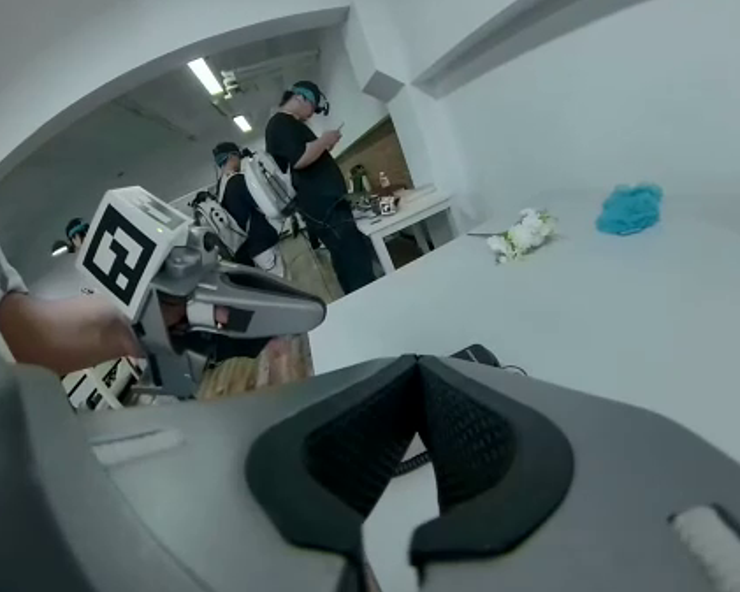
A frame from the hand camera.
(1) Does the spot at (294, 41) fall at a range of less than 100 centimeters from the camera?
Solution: no
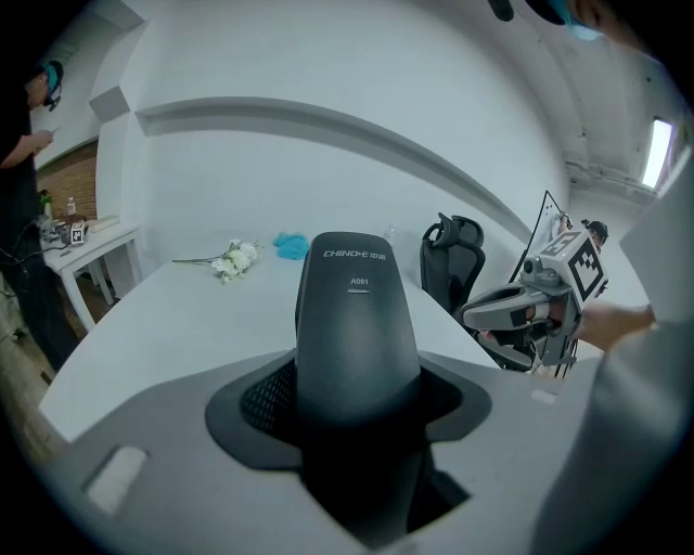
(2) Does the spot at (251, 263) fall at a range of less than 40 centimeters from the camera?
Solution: no
